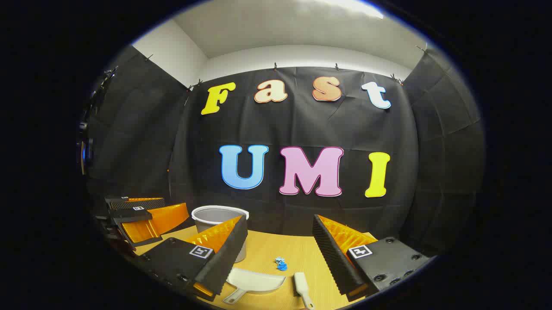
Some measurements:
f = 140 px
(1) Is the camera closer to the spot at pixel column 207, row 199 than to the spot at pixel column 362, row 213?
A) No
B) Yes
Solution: A
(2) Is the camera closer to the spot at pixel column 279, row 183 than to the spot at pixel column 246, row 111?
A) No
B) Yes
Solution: B
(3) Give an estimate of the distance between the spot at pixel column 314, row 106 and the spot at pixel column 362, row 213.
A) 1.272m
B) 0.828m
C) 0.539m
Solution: B
